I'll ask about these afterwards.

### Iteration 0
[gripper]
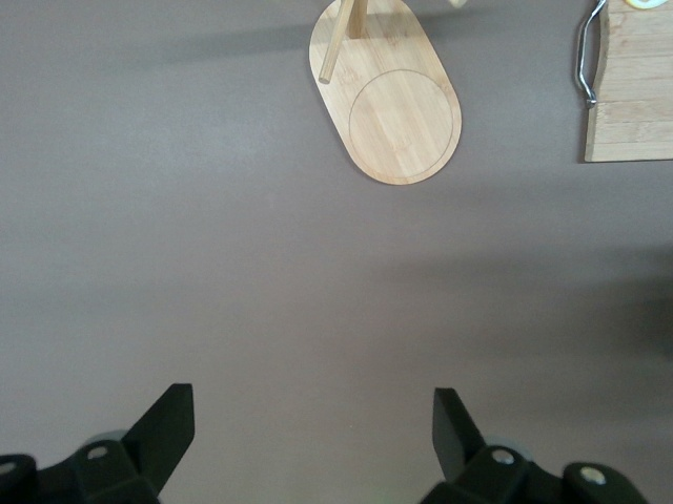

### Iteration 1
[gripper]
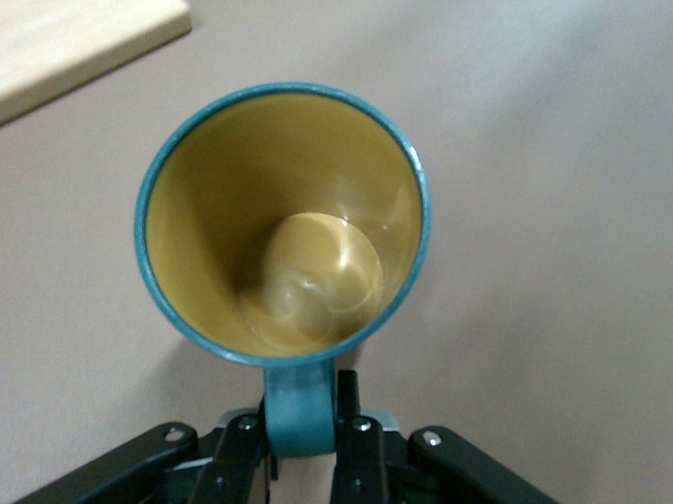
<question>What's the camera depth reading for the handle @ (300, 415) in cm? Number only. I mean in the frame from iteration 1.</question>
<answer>11.2</answer>
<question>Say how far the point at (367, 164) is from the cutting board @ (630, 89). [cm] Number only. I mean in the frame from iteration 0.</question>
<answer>30.1</answer>
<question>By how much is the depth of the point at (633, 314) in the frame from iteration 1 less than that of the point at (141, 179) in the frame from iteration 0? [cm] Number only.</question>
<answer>23.5</answer>
